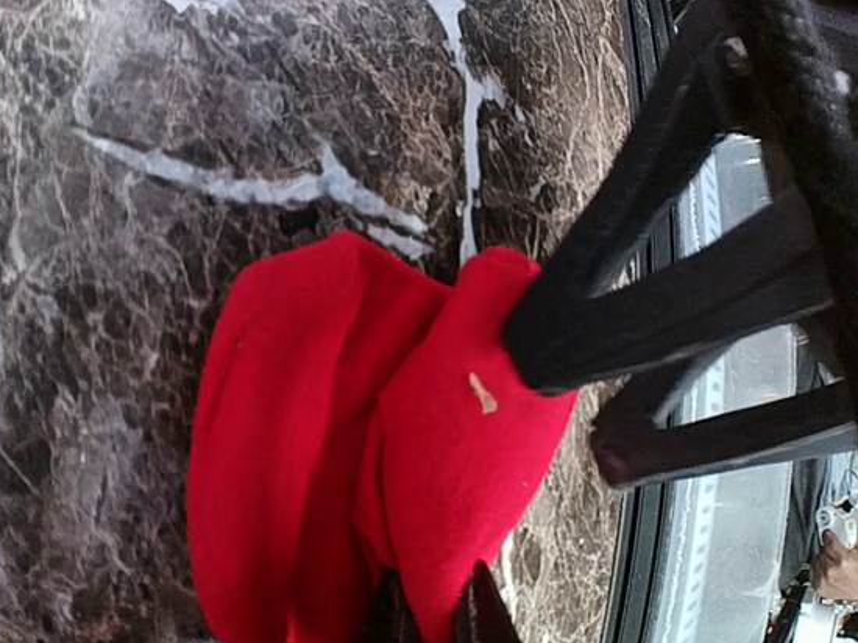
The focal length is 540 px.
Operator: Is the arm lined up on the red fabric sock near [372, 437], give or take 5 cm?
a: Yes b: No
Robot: a
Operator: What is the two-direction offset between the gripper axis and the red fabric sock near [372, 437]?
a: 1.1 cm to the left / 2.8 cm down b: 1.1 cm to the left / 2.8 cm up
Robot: b
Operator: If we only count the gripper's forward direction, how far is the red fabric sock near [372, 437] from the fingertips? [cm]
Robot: 0.8 cm
